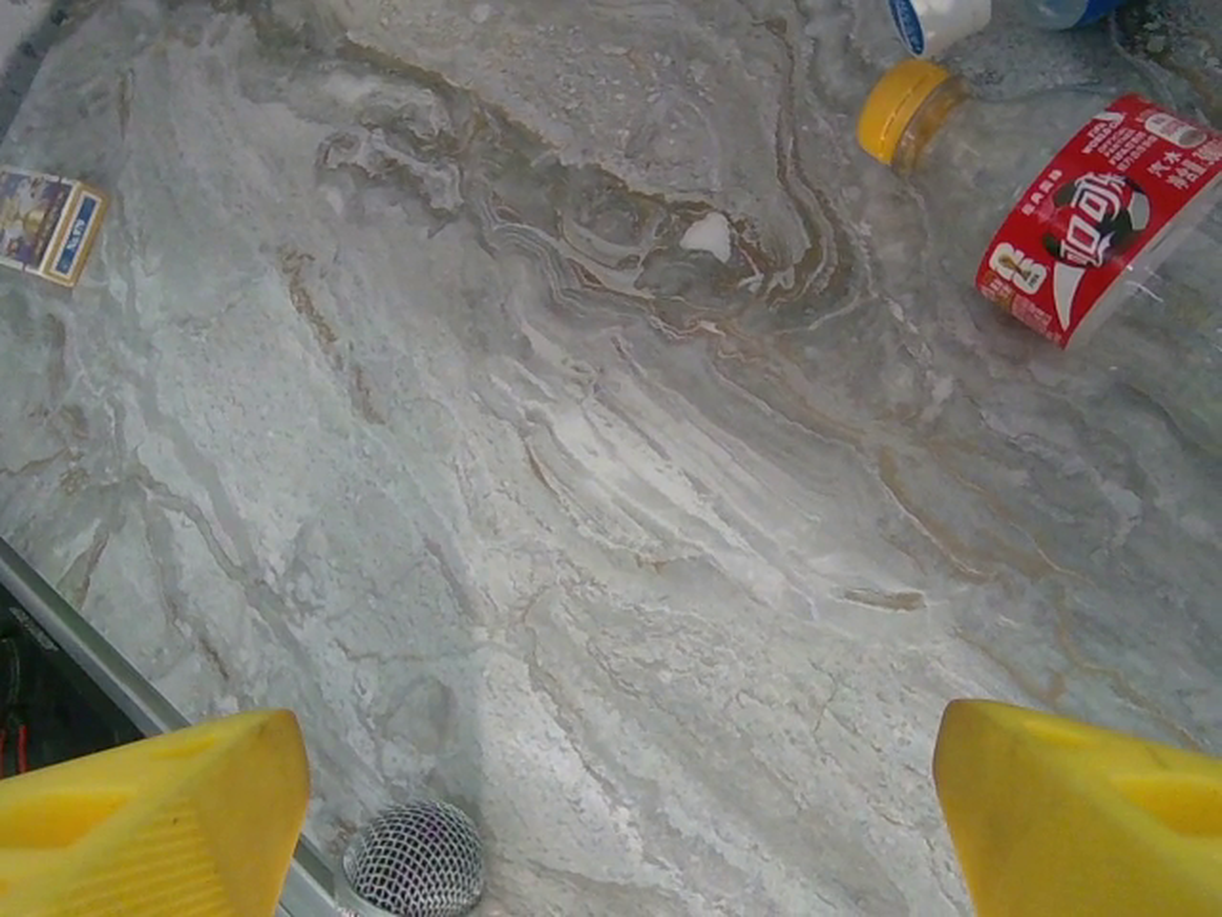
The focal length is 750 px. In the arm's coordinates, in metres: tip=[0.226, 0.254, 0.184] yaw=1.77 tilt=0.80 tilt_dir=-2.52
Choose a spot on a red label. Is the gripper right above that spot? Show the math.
Red label: pixel (1100, 201)
Where the gripper would land: (822, 690)
Offset right in the image ~ 0.088 m
Offset up in the image ~ 0.116 m
Image right, in the arm's axes = (cos(yaw), sin(yaw)) = (cos(1.77), sin(1.77)) = (-0.198, 0.980)
Image up, in the arm's axes = (-sin(yaw), cos(yaw)) = (-0.980, -0.198)
Move = offset right * image right + offset up * image up = 0.088 * (-0.198, 0.980) + 0.116 * (-0.980, -0.198) = (-0.131, 0.063) m
Target = tip + move = (0.226, 0.254) + (-0.131, 0.063) = (0.095, 0.317) m
Distance to move = sqrt((-0.131)**2 + 0.063**2) = 0.145 m
Lined up (within 0.02 m)? 0.145 >= 0.02, so no
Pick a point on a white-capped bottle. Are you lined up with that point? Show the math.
White-capped bottle: pixel (944, 29)
Where the gripper would land: (822, 690)
Offset right in the image ~ 0.063 m
Offset up in the image ~ 0.199 m
Image right, in the arm's axes = (cos(yaw), sin(yaw)) = (cos(1.77), sin(1.77)) = (-0.198, 0.980)
Image up, in the arm's axes = (-sin(yaw), cos(yaw)) = (-0.980, -0.198)
Move = offset right * image right + offset up * image up = 0.063 * (-0.198, 0.980) + 0.199 * (-0.980, -0.198) = (-0.207, 0.022) m
Target = tip + move = (0.226, 0.254) + (-0.207, 0.022) = (0.019, 0.276) m
Distance to move = sqrt((-0.207)**2 + 0.022**2) = 0.208 m
Lined up (within 0.02 m)? 0.208 >= 0.02, so no
